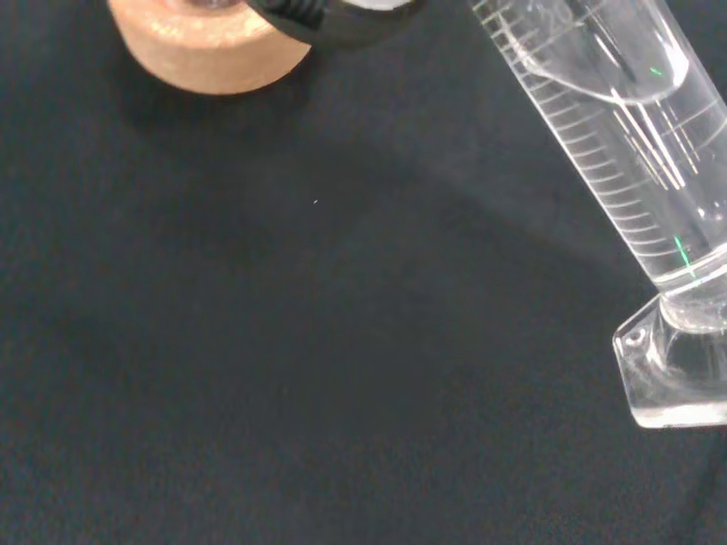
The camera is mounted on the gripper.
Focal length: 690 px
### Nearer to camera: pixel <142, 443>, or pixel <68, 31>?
Pixel <142, 443>

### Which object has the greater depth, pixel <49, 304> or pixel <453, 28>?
Pixel <453, 28>

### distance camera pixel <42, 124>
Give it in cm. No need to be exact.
26 cm

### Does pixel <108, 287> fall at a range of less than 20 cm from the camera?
No

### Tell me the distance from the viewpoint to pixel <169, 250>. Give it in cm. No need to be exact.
24 cm

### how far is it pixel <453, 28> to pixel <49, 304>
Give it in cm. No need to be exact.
19 cm

